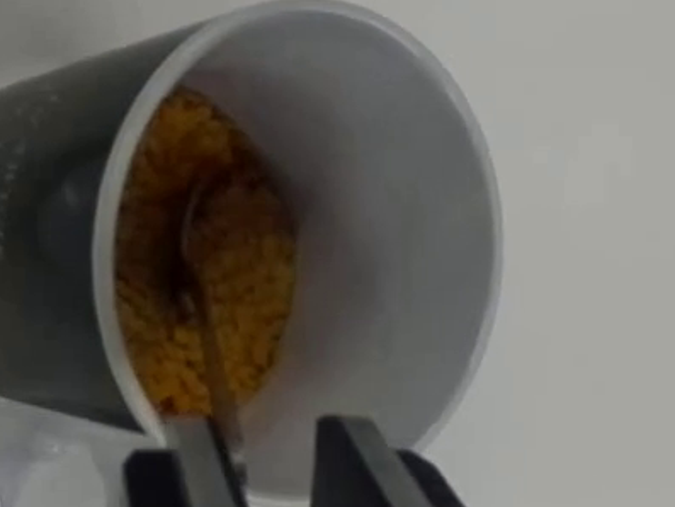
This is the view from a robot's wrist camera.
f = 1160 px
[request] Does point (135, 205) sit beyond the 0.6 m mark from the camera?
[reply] No.
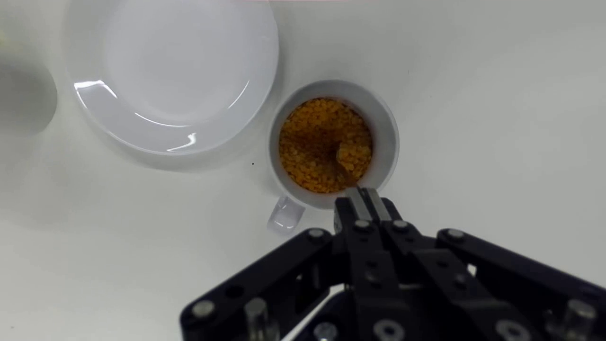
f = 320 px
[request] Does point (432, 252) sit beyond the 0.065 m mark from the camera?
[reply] Yes.
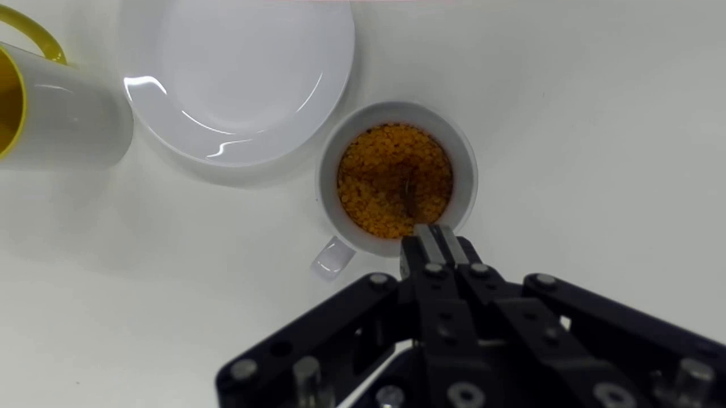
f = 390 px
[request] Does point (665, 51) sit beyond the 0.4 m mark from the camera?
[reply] No.
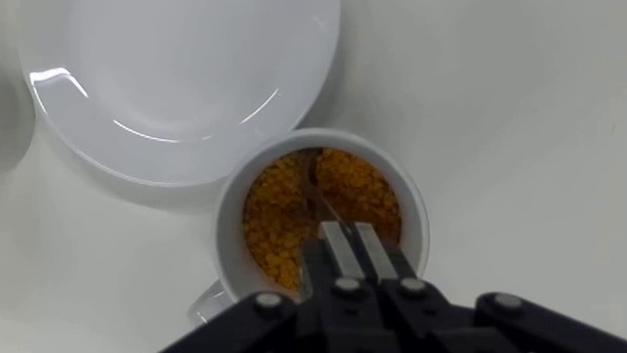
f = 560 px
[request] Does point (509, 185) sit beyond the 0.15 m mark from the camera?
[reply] Yes.
